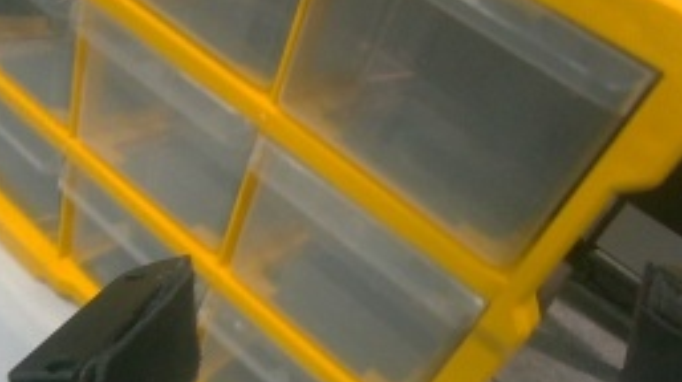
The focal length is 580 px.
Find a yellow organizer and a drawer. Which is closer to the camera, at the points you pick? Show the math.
Yellow organizer: at (354, 120), depth ≈ 22.0 cm
Drawer: at (386, 309), depth ≈ 24.5 cm
Compare the depths: 22.0 < 24.5
Answer: yellow organizer
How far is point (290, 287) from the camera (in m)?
0.273
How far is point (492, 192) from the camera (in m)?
0.198
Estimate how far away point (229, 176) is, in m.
0.270
